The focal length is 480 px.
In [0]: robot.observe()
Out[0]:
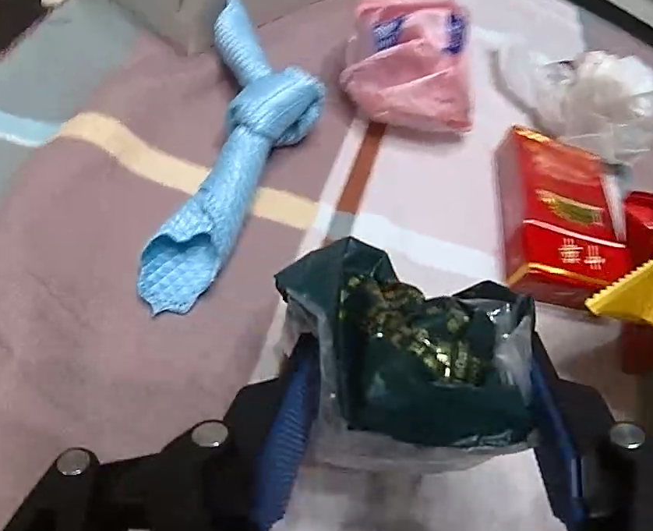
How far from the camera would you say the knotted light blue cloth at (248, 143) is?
~18.4 centimeters
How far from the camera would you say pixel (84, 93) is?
~20.4 centimeters
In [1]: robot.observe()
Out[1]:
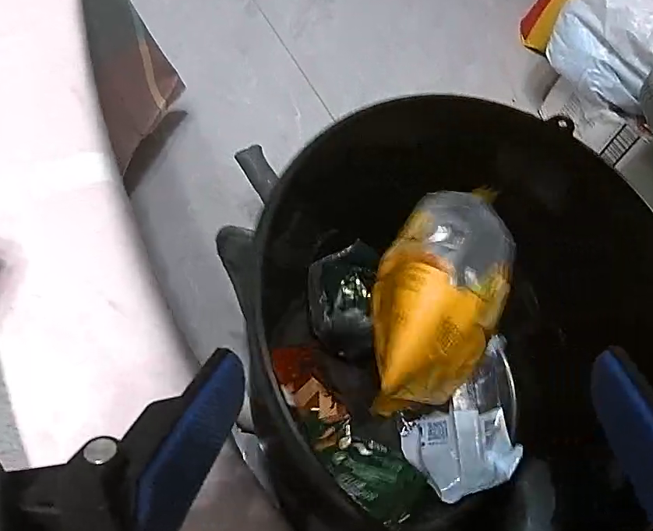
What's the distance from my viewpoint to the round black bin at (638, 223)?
~22.0 centimeters
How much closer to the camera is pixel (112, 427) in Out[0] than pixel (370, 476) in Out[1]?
13.3 centimeters
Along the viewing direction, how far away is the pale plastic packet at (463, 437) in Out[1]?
~27.8 centimeters
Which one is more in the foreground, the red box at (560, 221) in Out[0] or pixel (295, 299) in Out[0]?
pixel (295, 299) in Out[0]
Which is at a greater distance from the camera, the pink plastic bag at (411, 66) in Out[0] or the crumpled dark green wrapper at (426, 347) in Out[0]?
the pink plastic bag
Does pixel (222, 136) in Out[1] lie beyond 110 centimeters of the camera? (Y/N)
N
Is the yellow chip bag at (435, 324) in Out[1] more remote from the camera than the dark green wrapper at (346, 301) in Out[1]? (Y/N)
N
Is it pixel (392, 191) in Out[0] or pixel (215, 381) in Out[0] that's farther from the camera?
pixel (392, 191) in Out[0]
